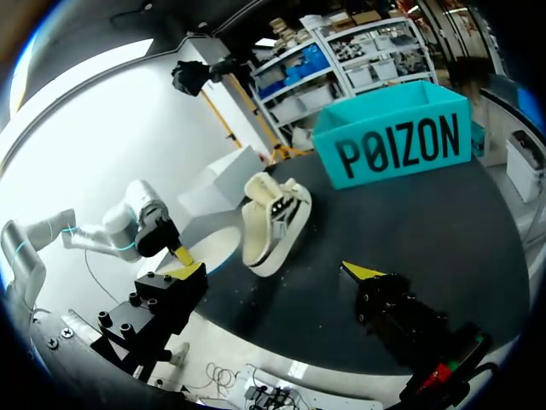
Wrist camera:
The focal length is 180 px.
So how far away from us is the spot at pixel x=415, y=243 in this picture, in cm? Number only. 22.5
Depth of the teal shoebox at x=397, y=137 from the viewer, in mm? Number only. 292
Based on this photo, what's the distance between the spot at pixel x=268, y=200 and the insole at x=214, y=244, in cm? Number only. 27.5
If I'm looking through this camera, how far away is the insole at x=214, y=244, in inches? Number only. 22.5
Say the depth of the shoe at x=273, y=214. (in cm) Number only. 36.6
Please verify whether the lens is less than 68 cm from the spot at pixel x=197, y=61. no
